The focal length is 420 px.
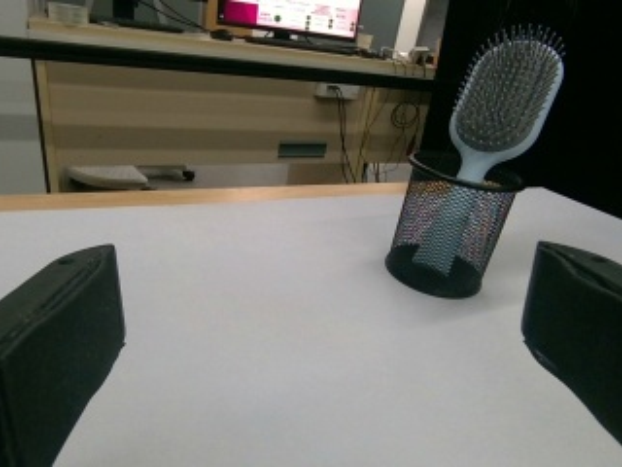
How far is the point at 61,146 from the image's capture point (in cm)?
126.5

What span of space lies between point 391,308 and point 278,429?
143 mm

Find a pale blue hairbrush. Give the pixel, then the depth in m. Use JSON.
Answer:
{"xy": [502, 98], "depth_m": 0.354}

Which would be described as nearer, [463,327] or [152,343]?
[152,343]

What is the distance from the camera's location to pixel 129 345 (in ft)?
0.785

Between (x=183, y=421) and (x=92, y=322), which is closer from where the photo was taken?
(x=92, y=322)

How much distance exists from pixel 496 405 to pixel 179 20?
1.948m

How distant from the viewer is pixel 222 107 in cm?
144.9

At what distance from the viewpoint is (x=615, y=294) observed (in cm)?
7.4

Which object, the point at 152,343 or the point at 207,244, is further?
the point at 207,244

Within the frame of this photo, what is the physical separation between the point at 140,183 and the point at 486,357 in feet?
5.999

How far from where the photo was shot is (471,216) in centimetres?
31.8

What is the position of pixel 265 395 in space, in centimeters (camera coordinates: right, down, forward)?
(-2.5, 8.7, 22.5)

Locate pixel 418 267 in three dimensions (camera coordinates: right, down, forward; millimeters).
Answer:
(86, 27, 347)

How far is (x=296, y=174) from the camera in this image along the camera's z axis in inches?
85.40

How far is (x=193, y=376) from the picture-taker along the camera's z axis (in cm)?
22.7

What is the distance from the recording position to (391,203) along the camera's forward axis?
537 millimetres

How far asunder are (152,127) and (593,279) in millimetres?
1461

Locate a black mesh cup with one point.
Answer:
(448, 234)
